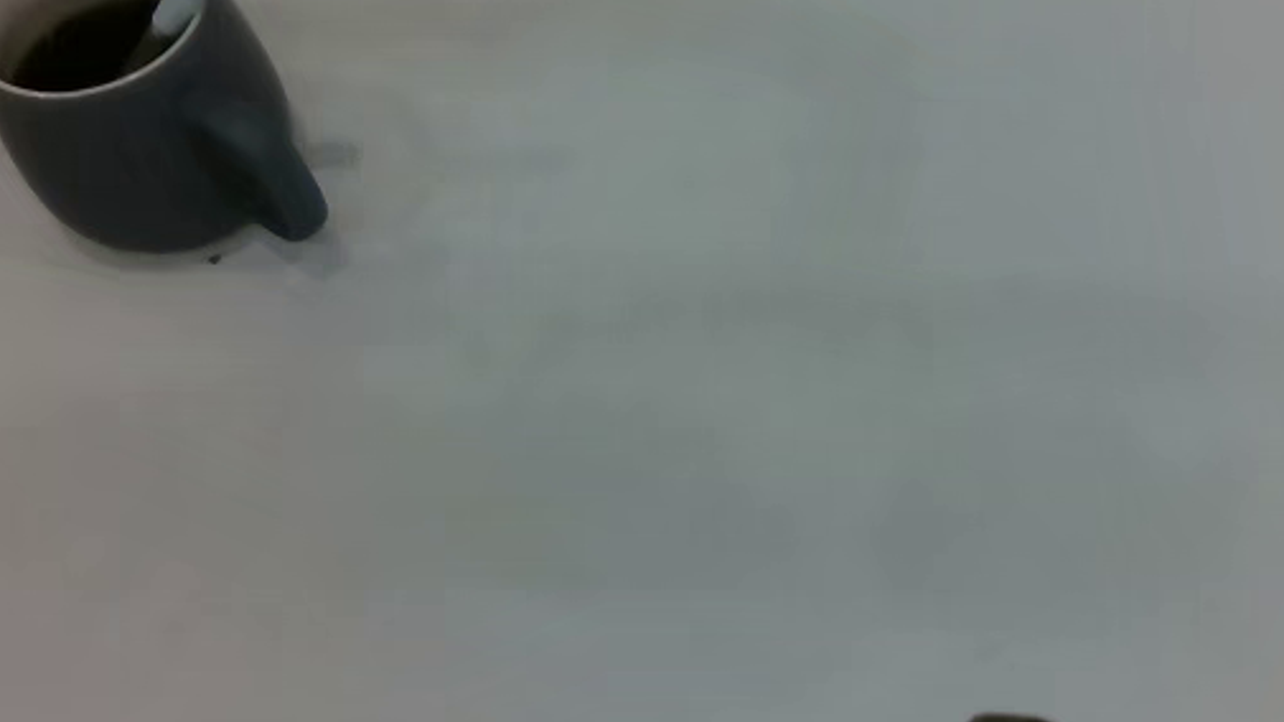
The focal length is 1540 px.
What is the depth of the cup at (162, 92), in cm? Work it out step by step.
Actual span ≈ 9.5 cm
Endpoints: (15, 166), (258, 44)
Span in pixels = √((258 − 15)² + (166 − 44)²) = 272 px
Distance = focal length × actual span / span in pixels = 1540 × 9.5 / 272 = 53.8 cm
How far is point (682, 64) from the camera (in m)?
0.62
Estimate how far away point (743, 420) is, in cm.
54.0
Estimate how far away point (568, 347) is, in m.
0.56
